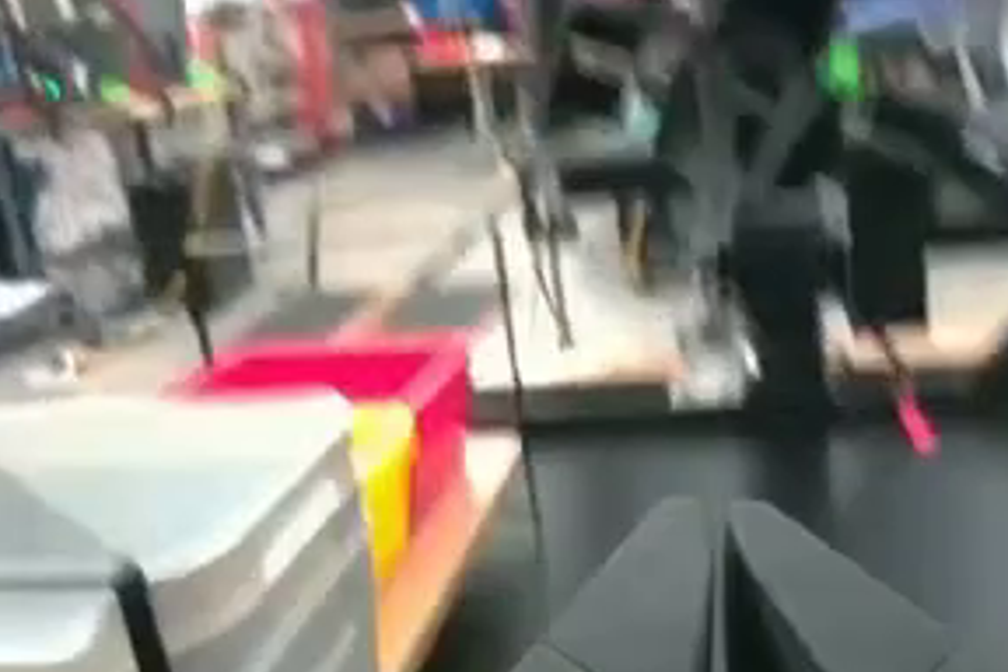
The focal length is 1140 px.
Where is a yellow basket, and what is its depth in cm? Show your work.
Pixel: (383, 432)
Opposite edges: (385, 404), (385, 582)
Size in the image = 582 - 404 = 178 px
Real size ≈ 9.0 cm
Distance = focal length × real size / size in the image = 1140 × 9.0 / 178 = 57.6 cm
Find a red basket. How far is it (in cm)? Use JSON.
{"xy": [407, 369], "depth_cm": 66.7}
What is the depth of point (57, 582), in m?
0.310
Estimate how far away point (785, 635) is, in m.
0.080
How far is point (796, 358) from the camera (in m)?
0.736
